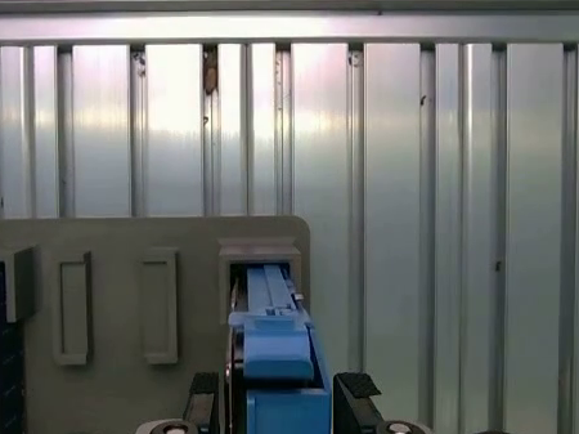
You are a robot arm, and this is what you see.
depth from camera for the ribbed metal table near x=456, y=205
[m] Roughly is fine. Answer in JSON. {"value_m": 0.29}
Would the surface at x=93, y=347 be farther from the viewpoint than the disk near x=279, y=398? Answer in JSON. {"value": true}
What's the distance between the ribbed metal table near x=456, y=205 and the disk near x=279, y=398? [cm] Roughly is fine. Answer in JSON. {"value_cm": 20}
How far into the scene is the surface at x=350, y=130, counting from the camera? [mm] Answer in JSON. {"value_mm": 287}
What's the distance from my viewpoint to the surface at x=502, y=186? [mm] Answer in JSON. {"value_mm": 298}
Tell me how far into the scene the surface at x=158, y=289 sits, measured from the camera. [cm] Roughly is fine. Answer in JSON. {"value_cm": 26}
